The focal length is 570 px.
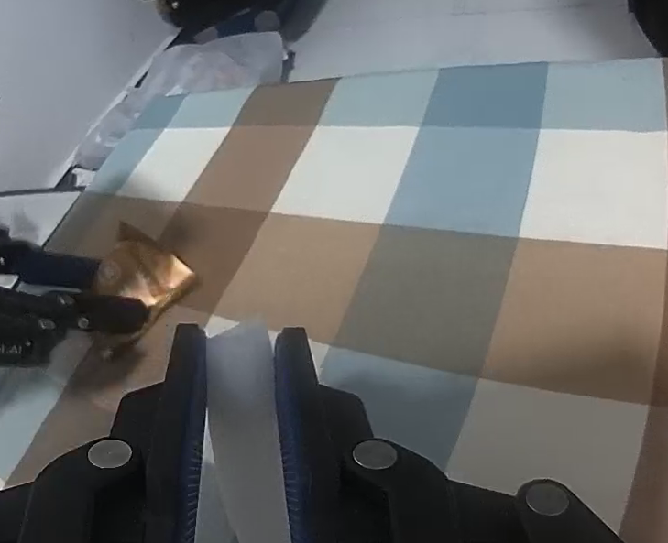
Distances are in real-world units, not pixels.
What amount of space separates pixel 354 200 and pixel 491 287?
0.270 ft

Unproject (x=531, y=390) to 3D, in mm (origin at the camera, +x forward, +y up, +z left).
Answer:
(182, -41, -68)

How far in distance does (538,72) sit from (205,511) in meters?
0.250

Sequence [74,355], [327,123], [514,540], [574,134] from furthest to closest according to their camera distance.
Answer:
[327,123] > [74,355] > [574,134] > [514,540]

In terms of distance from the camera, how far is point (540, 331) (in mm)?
192

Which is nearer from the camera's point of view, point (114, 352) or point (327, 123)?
point (114, 352)

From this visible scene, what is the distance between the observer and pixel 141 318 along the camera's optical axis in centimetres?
25.4

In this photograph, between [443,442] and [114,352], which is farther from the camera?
[114,352]

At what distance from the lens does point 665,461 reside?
14.8 centimetres

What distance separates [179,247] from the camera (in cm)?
28.6

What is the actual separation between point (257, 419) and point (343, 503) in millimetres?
46

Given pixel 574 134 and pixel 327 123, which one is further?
pixel 327 123

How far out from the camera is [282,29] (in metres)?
1.271

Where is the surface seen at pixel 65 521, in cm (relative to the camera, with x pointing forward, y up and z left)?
(6.3, -3.4, 3.3)

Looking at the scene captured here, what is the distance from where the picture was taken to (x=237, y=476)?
0.403 ft

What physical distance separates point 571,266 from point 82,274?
0.223 m

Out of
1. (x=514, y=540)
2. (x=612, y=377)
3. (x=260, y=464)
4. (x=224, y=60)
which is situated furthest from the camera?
(x=224, y=60)

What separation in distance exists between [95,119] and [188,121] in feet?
3.052

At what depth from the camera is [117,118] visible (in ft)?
3.291

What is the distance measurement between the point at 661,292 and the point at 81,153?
104.3cm

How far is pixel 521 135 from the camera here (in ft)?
0.806

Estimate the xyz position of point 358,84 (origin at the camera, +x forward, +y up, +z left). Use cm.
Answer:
(31.2, 10.6, -1.6)

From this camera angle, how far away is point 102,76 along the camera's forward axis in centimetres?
114.4
